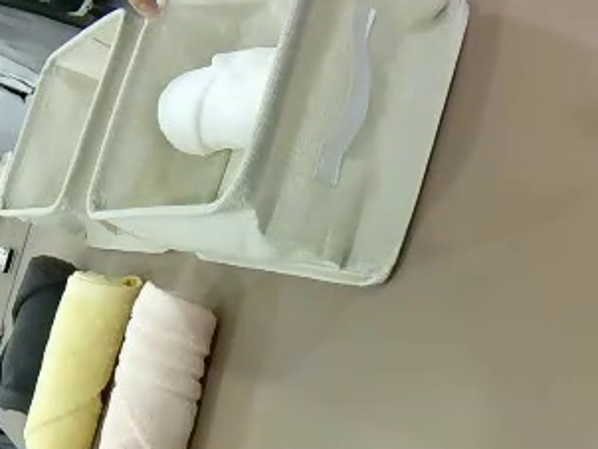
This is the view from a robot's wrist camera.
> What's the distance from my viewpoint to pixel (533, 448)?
About 33.9 cm
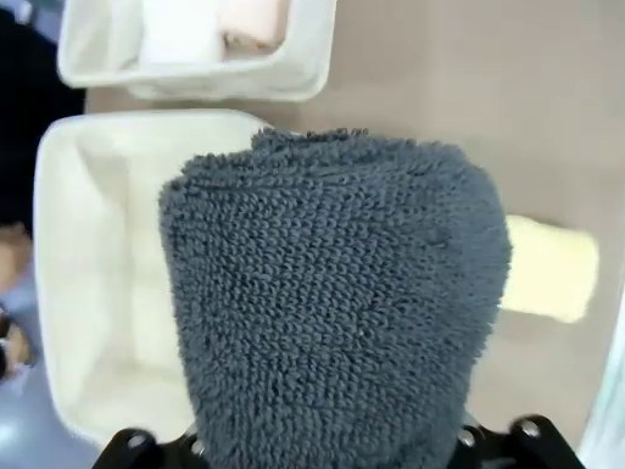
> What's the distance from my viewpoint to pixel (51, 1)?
About 143.7 cm
